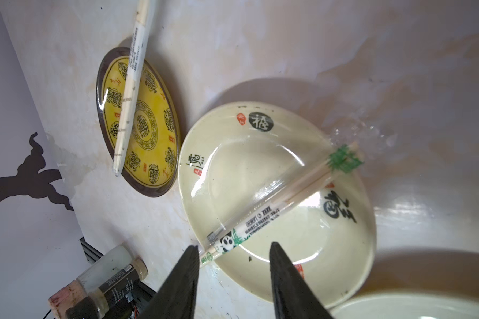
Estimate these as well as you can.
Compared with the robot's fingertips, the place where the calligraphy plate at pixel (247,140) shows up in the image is higher.
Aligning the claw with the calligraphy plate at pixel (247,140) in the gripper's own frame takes 9 mm to the right and 37 mm up.
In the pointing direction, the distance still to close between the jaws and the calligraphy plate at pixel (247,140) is 59 mm.
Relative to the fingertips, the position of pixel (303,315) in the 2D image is lower.
